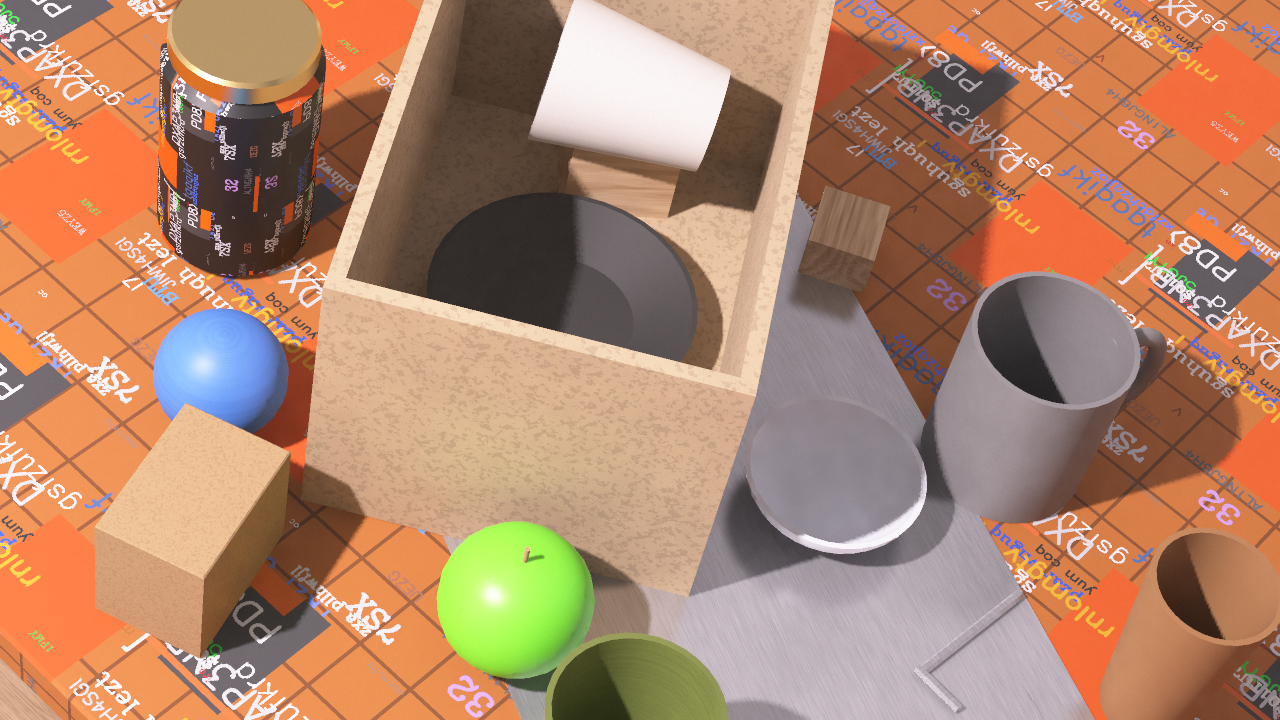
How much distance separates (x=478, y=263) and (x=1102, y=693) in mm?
396

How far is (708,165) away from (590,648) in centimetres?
40.4

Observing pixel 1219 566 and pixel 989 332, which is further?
pixel 989 332

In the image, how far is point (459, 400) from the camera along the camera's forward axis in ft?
3.848

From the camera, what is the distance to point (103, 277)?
132.5cm

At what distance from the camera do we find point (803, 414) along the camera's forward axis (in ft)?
4.329

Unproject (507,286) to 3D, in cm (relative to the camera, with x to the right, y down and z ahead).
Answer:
(-7.1, -3.9, 135.1)

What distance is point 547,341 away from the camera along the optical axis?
3.706ft

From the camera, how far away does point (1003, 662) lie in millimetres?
1270

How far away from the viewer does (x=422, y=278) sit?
135.5 cm

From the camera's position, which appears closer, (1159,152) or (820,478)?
(820,478)

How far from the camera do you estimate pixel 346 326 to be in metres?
1.146

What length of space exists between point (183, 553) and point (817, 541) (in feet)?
1.044

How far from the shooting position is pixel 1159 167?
4.933ft

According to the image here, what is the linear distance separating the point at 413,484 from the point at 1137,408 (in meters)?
0.416

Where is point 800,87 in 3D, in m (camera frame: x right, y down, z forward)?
(0.080, -0.136, 1.254)

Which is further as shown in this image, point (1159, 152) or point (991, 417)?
point (1159, 152)

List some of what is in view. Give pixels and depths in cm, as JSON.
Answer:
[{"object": "cup", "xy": [1207, 600], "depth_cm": 123.4}]
